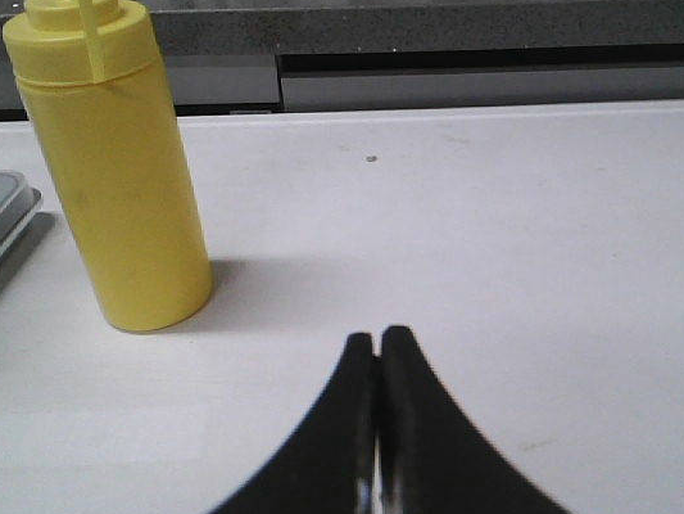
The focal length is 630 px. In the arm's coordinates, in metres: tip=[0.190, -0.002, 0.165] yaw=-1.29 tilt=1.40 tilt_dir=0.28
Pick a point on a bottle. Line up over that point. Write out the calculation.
Bottle: pixel (113, 168)
Spot straight below the gripper: below the image
Error right in the image ≈ -0.125 m
Error up in the image ≈ 0.171 m
Image right, in the arm's axes = (cos(yaw), sin(yaw)) = (cos(-1.29), sin(-1.29)) = (0.277, -0.961)
Image up, in the arm's axes = (-sin(yaw), cos(yaw)) = (0.961, 0.277)
Move = error right × image right + error up × image up = -0.125 × (0.277, -0.961) + 0.171 × (0.961, 0.277) = (0.130, 0.167) m
Target = tip + move = (0.190, -0.002) + (0.130, 0.167) = (0.320, 0.165) m
Distance to move = √(0.130² + 0.167²) = 0.212 m
Lined up to begin with (within 0.02 m)? 0.212 ≥ 0.02, so no
